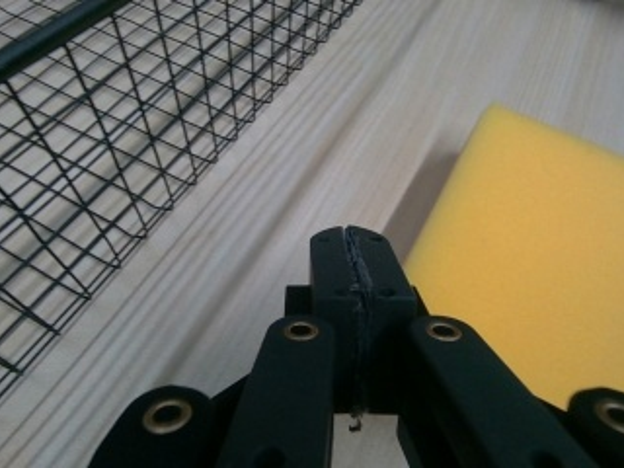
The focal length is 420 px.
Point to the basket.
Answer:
(41, 147)

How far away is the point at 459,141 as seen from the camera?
18.4 cm

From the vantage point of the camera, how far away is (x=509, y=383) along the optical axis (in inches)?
2.27

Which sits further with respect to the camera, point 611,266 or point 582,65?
point 582,65

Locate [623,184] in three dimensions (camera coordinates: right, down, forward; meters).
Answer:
(0.102, -0.016, 0.139)

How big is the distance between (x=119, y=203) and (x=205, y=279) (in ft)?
0.145

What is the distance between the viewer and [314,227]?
0.154 m

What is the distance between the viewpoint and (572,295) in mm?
116

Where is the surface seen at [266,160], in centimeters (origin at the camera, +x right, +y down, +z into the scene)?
(-1.8, -2.9, 16.8)

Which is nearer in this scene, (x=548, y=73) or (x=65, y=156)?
(x=65, y=156)

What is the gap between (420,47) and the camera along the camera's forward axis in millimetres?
216

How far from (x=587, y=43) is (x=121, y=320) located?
0.268m

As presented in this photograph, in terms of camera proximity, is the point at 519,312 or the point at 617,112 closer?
the point at 519,312

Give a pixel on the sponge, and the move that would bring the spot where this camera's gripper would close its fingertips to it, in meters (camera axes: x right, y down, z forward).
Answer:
(560,256), offset (0.063, -0.001, 0.008)

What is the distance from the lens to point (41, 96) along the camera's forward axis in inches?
6.86

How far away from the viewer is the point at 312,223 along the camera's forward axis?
0.155 metres

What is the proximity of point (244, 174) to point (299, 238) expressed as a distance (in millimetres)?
35

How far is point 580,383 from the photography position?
0.103 meters

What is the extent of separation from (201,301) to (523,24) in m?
0.230
